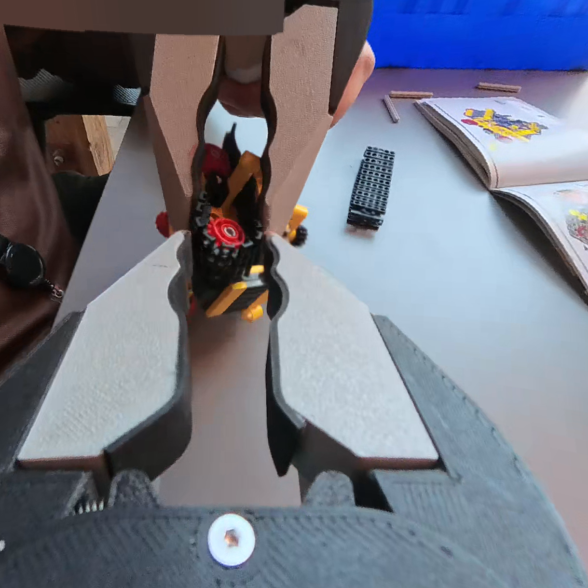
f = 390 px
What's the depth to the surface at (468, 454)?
0.072 metres

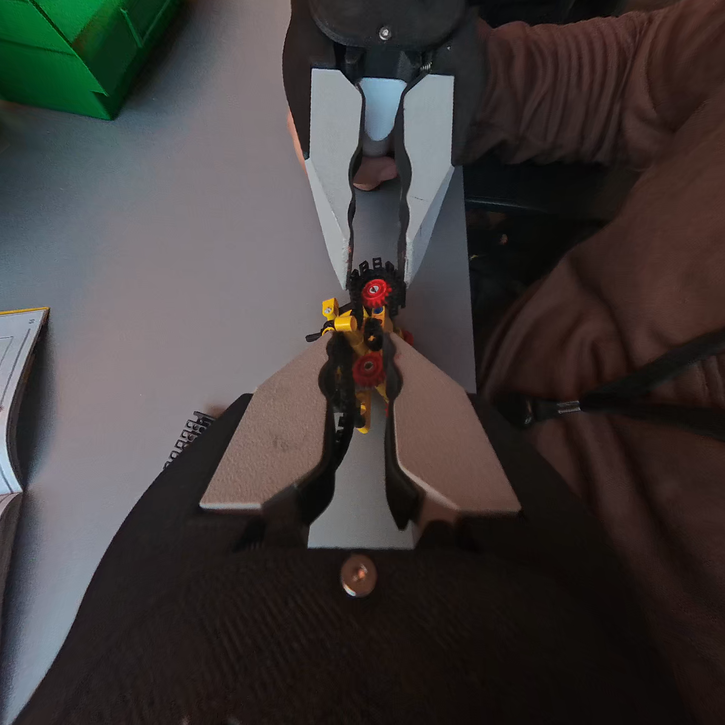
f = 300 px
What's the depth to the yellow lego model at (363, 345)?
0.149 metres

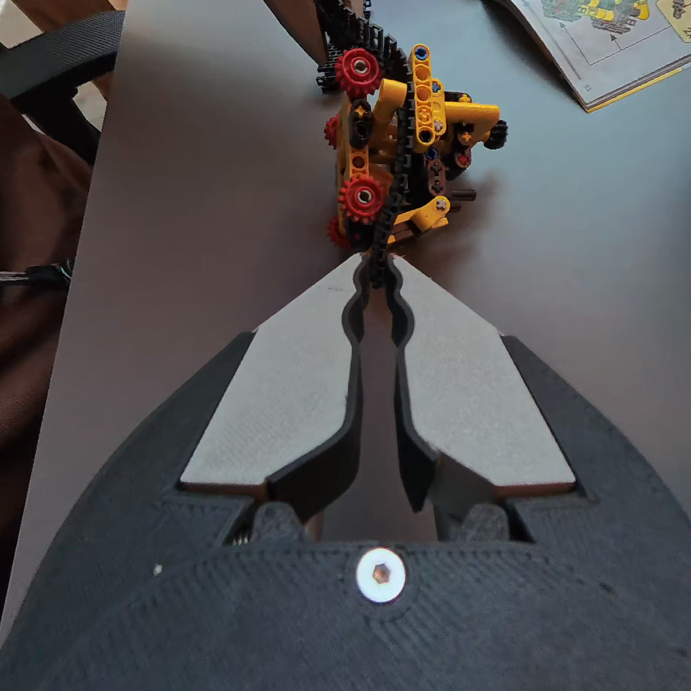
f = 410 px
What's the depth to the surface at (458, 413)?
0.077 metres

